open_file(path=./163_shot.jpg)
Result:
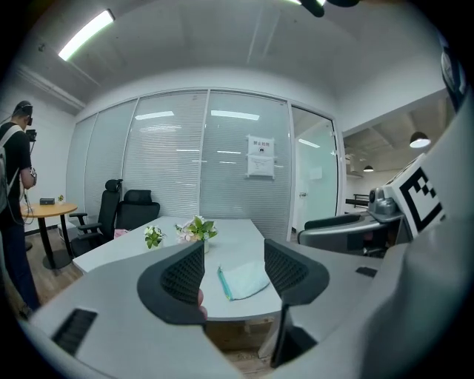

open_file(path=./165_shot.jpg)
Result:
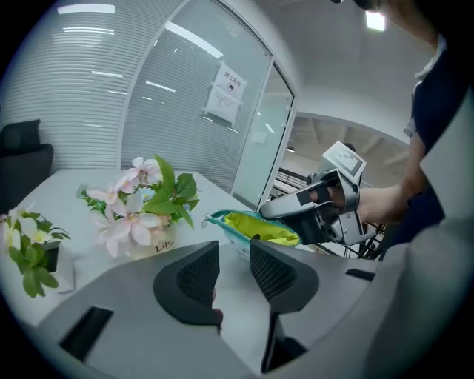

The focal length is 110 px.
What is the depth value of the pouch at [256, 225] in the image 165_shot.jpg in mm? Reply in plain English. It's roughly 173 millimetres from the lens.
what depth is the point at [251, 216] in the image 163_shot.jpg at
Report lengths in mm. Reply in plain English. 1253 millimetres from the camera.
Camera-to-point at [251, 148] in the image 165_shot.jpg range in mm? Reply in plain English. About 1811 millimetres.
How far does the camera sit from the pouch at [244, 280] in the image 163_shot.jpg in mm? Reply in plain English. It's about 359 millimetres away.
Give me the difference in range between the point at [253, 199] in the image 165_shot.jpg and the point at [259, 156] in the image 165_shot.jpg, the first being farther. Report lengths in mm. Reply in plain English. 314 millimetres.
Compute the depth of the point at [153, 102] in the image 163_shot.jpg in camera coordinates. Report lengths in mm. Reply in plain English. Estimated at 1122 millimetres.
